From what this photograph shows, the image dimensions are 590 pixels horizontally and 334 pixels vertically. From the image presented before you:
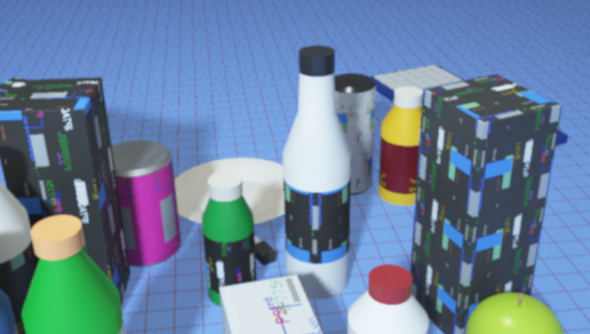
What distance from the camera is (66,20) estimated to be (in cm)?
151.4

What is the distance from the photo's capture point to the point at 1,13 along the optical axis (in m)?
1.575

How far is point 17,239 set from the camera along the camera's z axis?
0.524 metres

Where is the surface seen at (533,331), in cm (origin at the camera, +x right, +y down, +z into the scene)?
(17.5, 12.1, 53.5)

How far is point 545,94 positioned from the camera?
109.4 centimetres

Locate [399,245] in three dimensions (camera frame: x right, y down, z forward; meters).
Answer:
(0.108, 0.081, 0.744)

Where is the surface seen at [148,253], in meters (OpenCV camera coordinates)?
(-0.146, 0.086, 0.704)

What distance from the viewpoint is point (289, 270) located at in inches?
26.39

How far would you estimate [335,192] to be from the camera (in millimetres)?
618

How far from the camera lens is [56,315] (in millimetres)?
428

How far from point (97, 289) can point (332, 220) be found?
246 millimetres

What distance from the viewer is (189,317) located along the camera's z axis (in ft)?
2.119

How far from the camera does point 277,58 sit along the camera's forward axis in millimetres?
1262

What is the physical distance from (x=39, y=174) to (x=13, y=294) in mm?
98
